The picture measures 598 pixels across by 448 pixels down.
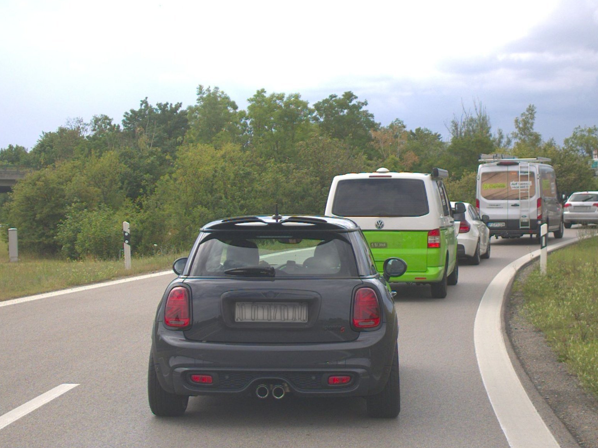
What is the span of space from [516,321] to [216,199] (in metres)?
36.4

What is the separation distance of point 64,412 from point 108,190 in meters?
47.8

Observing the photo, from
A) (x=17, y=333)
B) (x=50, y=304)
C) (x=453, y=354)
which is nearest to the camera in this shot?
(x=453, y=354)

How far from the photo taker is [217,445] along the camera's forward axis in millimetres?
8397

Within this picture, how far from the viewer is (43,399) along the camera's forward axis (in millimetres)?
10304

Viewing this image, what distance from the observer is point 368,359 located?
28.1 feet

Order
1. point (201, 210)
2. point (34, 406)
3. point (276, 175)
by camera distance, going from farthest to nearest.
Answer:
point (276, 175) > point (201, 210) > point (34, 406)

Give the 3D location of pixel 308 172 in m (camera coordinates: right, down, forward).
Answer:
(0.40, -2.27, 58.26)

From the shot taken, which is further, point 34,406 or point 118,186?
point 118,186

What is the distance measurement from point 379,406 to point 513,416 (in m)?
1.21

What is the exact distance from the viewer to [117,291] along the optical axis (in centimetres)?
2211

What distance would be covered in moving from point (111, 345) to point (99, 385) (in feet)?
9.83

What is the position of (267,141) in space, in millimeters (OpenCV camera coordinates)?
(-1641, -4244, 68110)

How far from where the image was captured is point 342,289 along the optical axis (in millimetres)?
8665

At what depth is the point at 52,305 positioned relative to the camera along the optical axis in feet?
63.6

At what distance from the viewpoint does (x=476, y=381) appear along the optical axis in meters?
11.3

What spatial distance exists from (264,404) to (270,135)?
60.9 metres

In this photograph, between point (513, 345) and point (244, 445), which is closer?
point (244, 445)

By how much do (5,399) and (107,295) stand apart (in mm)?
10984

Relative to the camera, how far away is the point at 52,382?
11.2m

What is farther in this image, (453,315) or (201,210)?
(201,210)

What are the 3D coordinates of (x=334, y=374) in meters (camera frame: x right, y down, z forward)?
(0.23, 0.97, 8.57)

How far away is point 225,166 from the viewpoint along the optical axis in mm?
53880
